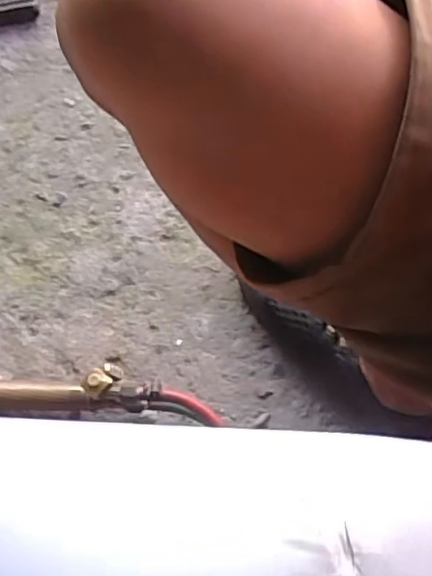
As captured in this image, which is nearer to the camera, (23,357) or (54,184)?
(23,357)

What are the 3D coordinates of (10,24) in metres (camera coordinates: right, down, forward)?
(-0.247, -0.316, 0.753)

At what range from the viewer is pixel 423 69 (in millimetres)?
273

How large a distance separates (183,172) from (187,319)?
35.3cm

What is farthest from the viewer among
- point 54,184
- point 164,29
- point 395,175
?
point 54,184

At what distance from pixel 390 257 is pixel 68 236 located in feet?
1.44

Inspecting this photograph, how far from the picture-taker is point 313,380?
2.049ft

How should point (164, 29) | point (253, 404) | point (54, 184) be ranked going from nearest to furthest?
point (164, 29) < point (253, 404) < point (54, 184)

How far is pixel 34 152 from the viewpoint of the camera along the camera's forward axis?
701 millimetres

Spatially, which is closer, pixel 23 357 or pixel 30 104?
pixel 23 357

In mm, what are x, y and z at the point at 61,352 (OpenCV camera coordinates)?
(-156, 66, 625)

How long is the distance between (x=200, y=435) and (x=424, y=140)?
162 millimetres

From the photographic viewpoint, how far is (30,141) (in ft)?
2.32

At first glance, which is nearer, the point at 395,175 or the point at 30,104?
the point at 395,175

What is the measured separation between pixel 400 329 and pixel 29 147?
0.51 meters

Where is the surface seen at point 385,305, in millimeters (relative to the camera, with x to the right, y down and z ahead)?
(88, 9, 332)

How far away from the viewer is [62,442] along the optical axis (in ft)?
0.74

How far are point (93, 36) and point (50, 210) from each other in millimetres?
439

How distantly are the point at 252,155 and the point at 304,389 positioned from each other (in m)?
0.37

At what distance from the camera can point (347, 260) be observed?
30.4cm

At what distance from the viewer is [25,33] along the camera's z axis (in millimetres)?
750

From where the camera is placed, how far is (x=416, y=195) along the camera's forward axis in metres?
0.29

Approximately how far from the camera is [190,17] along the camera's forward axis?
0.830 ft
